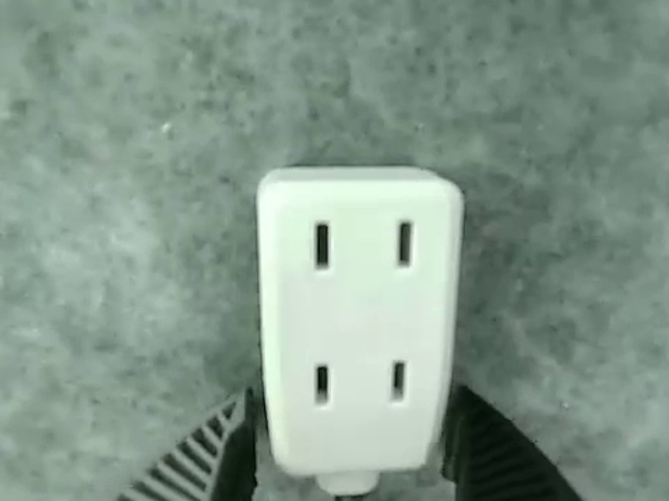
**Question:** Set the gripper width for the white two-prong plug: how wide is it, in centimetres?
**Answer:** 3.1

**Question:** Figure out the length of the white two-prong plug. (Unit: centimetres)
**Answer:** 5.9

